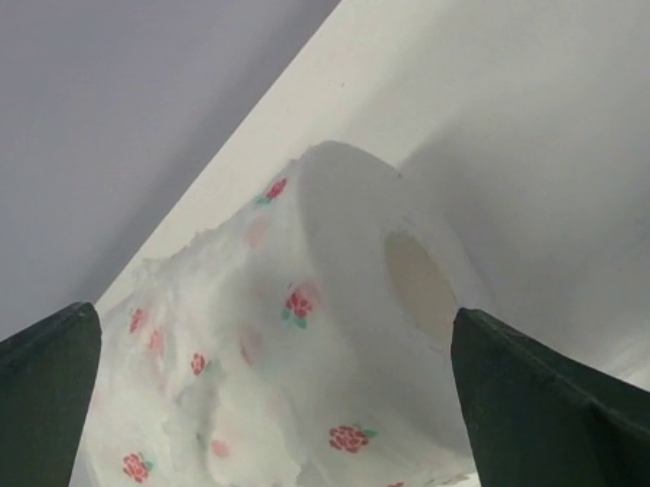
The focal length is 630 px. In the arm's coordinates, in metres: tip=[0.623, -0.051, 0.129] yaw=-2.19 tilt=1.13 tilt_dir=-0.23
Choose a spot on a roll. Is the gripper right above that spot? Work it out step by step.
Roll: pixel (289, 314)
Where the gripper would land: (274, 317)
Gap right in the image ~ 0.003 m
Gap up in the image ~ 0.001 m
Image right, in the arm's axes = (cos(yaw), sin(yaw)) = (cos(-2.19), sin(-2.19)) = (-0.580, -0.814)
Image up, in the arm's axes = (-sin(yaw), cos(yaw)) = (0.814, -0.580)
Move = gap right * image right + gap up * image up = 0.003 * (-0.580, -0.814) + 0.001 * (0.814, -0.580) = (-0.001, -0.003) m
New position = tip + move = (0.623, -0.051) + (-0.001, -0.003) = (0.622, -0.054) m
Distance to move = sqrt((-0.001)**2 + (-0.003)**2) = 0.003 m
Lined up (within 0.02 m)? 0.003 < 0.02, so yes
